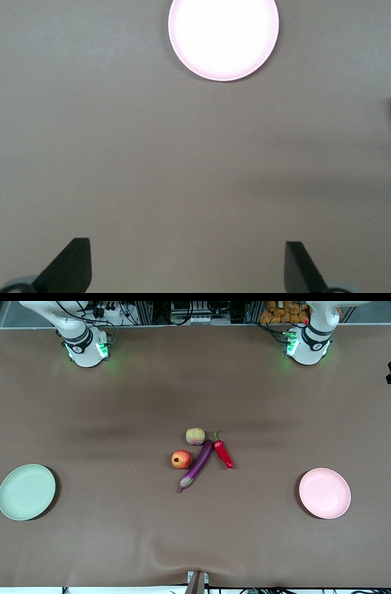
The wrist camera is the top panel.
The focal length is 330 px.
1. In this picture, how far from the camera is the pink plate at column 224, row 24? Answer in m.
about 0.600 metres
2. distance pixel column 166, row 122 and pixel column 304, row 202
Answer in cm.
about 32.2 centimetres
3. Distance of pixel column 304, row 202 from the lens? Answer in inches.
about 26.2 inches
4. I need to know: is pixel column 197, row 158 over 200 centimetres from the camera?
no
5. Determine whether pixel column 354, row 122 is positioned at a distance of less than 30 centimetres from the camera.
no
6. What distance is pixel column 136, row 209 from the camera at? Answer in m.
about 0.689 metres
